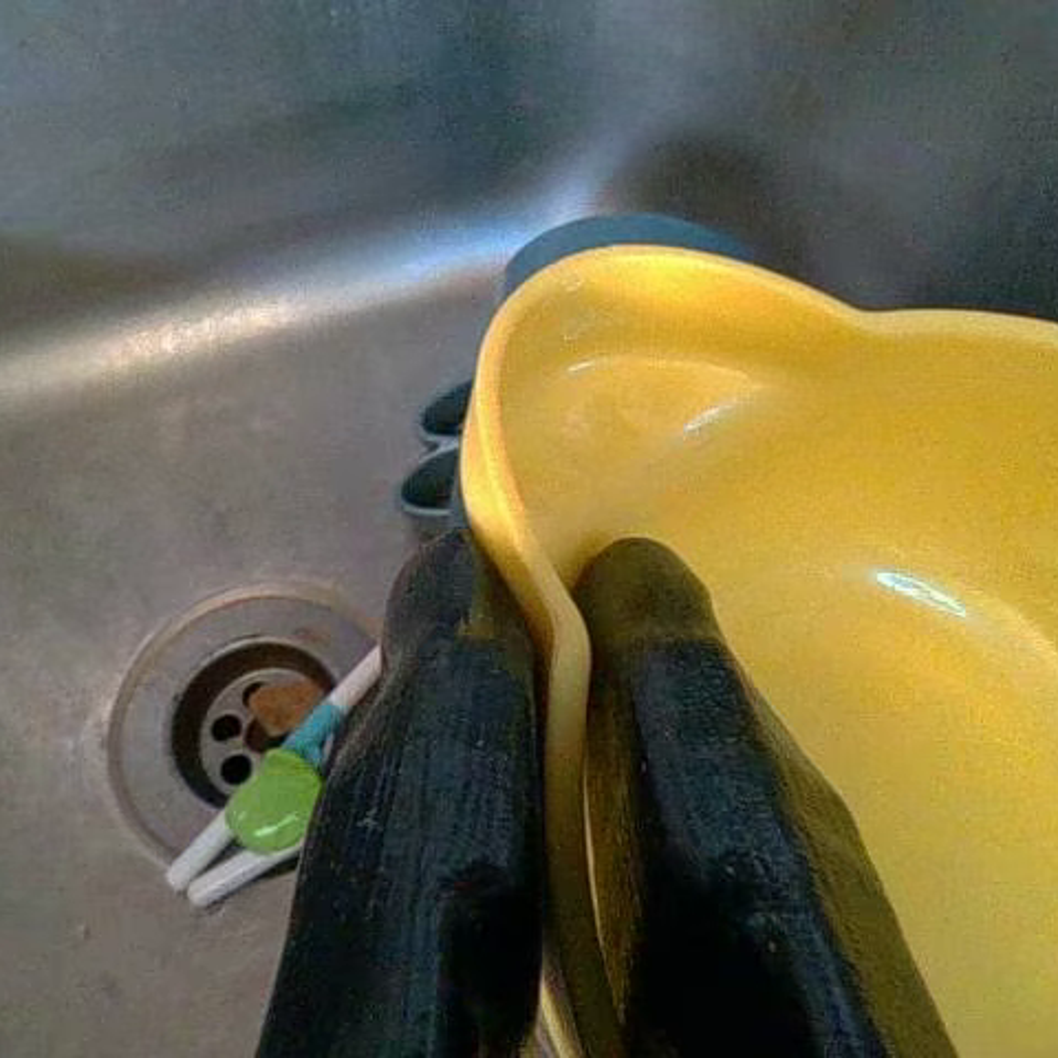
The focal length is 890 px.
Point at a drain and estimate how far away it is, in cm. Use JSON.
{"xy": [230, 677], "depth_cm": 26.7}
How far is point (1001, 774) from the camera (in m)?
0.13
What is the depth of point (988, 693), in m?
0.13
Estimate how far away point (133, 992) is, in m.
0.23
